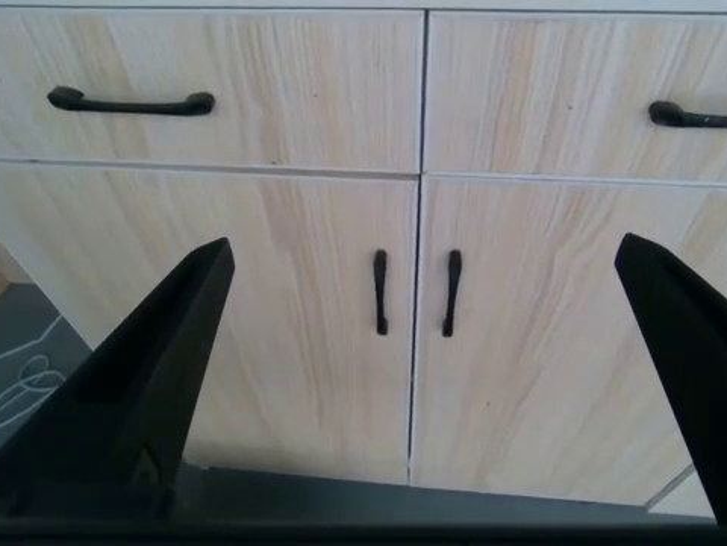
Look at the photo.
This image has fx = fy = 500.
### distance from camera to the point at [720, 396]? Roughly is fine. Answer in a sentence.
The point at [720, 396] has a depth from the camera of 8 cm.

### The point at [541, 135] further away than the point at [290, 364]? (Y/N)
N

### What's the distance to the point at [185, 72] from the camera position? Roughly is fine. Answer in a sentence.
From the viewpoint of this photo, the point at [185, 72] is 37 cm away.

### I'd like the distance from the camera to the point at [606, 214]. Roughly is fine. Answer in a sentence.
The image puts the point at [606, 214] at a depth of 42 cm.

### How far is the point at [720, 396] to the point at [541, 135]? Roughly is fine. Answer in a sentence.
The point at [541, 135] lies at a distance from the point at [720, 396] of about 33 cm.

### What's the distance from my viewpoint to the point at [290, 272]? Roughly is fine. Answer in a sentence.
Seen from the camera, the point at [290, 272] lies at a depth of 52 cm.

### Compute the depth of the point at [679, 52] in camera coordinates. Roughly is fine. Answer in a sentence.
Seen from the camera, the point at [679, 52] lies at a depth of 32 cm.

